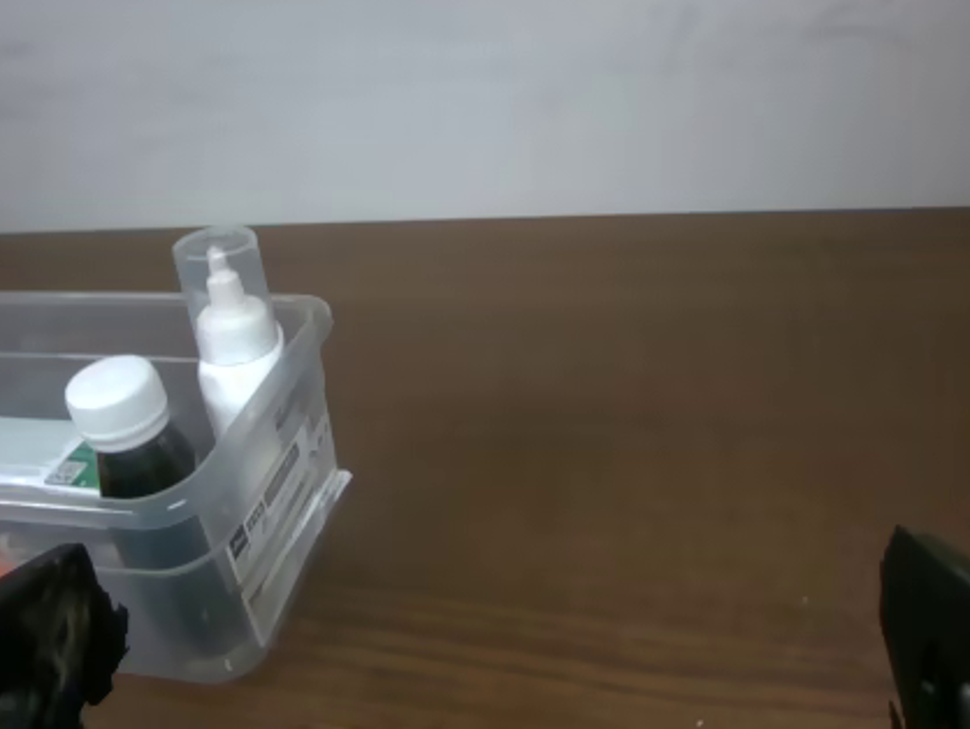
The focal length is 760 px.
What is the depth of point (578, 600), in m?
0.294
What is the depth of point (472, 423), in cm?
39.7
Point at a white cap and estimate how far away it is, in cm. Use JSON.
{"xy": [112, 393], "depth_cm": 24.9}
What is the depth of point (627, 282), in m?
0.511
